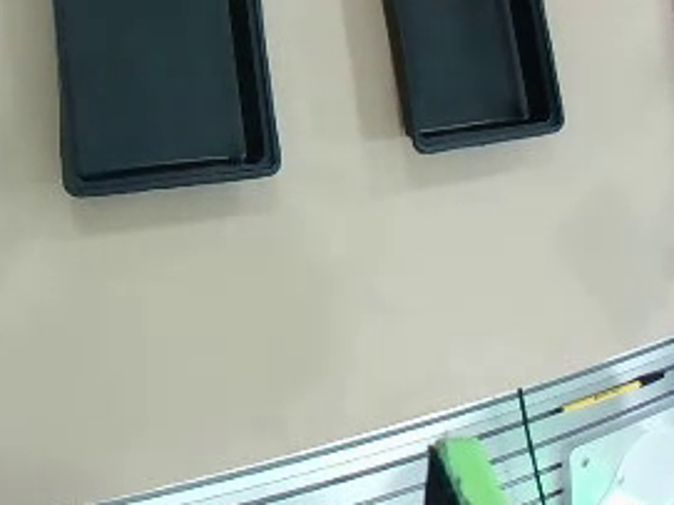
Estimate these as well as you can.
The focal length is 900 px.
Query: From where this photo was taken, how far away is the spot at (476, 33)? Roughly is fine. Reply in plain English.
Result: Looking through the camera, the spot at (476, 33) is about 67 cm away.
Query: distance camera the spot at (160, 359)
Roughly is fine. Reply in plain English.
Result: The camera sees the spot at (160, 359) at a depth of 57 cm.
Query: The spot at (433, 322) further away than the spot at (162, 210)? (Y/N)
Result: Y
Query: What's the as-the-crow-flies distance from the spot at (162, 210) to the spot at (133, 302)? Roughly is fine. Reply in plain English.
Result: The spot at (162, 210) and the spot at (133, 302) are 6 cm apart.
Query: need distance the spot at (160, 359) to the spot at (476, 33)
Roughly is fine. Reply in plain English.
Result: A string stretched from the spot at (160, 359) to the spot at (476, 33) would measure 34 cm.
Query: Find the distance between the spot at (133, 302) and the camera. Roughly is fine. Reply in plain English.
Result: From the lens, the spot at (133, 302) is about 56 cm away.
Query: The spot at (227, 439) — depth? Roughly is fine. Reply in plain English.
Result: Seen from the camera, the spot at (227, 439) lies at a depth of 59 cm.
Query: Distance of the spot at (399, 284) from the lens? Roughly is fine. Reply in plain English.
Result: Measured from the camera, the spot at (399, 284) is 65 cm away.
